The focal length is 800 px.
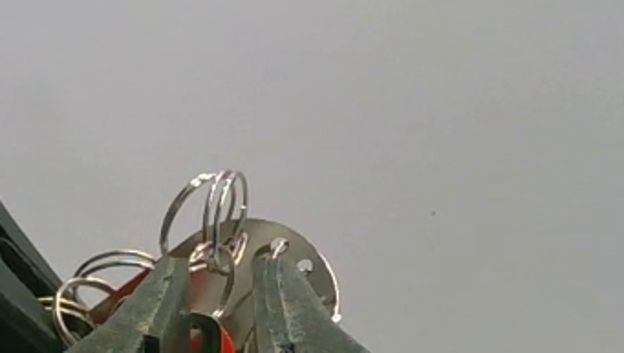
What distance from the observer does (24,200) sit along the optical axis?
0.811 meters

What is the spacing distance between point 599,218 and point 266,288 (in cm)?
62.1

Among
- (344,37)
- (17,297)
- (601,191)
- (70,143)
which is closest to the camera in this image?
(17,297)

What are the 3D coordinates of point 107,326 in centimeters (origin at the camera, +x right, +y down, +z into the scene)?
(-2.8, 2.0, 10.5)

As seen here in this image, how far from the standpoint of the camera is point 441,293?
71.2 centimetres

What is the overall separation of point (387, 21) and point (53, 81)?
1.158 feet

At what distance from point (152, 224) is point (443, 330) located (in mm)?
296

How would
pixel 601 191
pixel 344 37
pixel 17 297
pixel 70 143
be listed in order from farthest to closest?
pixel 70 143, pixel 344 37, pixel 601 191, pixel 17 297

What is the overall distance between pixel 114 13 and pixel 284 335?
2.520 feet

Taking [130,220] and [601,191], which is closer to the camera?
[601,191]

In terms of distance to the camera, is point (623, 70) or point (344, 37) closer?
point (623, 70)

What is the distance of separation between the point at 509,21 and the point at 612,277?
24.1cm

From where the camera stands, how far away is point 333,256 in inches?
28.97

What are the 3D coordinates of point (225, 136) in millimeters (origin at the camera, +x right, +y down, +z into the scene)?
(-85, -39, 774)

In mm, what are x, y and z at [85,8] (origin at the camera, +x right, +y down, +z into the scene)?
(-242, -179, 826)

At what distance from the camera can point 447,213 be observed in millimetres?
719

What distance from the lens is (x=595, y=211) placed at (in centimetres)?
69.3

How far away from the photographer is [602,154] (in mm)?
697

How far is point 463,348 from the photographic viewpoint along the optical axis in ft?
2.311

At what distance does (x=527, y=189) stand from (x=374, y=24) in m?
0.207

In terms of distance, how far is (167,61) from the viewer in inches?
31.37

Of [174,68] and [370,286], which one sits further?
[174,68]

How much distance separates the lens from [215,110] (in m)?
0.779
